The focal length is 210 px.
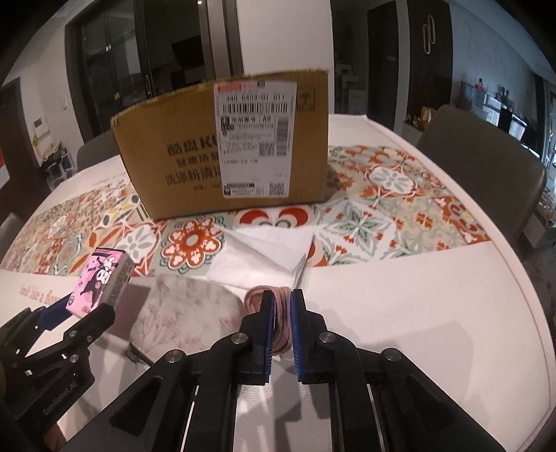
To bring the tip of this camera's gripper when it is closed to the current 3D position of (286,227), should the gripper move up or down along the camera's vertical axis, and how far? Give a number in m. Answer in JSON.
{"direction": "up", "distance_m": 0.049}

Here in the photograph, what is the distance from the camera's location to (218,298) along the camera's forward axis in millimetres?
137

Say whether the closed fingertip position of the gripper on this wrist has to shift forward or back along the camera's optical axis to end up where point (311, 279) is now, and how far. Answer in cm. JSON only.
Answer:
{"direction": "forward", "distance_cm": 4.9}

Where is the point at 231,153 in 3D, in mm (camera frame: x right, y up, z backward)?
(-49, 86, -197)

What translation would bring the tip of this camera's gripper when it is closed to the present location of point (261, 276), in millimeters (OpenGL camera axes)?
(-17, 6, -47)

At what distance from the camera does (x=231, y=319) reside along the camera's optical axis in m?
0.130

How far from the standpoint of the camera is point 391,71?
1.837m

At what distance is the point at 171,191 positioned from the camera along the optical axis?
0.728ft

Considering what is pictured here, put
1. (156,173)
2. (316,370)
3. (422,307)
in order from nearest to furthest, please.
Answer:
(316,370) → (422,307) → (156,173)

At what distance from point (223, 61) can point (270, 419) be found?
1713 mm

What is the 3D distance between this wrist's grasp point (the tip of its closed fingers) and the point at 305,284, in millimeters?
49

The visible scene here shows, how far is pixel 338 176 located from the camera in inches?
11.74

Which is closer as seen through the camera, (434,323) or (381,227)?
(434,323)

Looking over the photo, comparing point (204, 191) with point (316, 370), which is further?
point (204, 191)

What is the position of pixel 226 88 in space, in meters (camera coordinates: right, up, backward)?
(-0.048, 0.133, -0.150)

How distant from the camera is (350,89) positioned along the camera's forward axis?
264.5cm

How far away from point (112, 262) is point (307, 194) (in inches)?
8.27

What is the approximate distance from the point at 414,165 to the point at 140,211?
1.569 feet

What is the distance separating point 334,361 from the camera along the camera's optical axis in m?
0.064

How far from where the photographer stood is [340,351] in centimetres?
6.8

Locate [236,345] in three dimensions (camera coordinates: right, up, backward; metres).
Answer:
(-0.017, -0.040, -0.072)

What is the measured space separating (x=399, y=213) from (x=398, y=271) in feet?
0.296

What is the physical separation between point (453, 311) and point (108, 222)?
0.475 metres

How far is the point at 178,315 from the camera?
0.456 feet

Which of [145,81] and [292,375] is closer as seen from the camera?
[292,375]

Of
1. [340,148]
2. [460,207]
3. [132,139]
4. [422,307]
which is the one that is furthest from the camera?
[340,148]

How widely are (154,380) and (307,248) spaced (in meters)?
0.166
